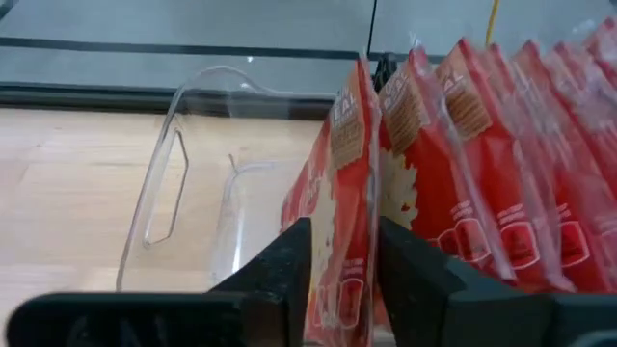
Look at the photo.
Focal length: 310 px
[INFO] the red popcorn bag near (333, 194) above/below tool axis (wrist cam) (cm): up by 0.7
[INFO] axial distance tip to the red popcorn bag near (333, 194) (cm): 1.3
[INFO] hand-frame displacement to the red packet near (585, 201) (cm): right by 7.6, then up by 1.4, then back by 0.8
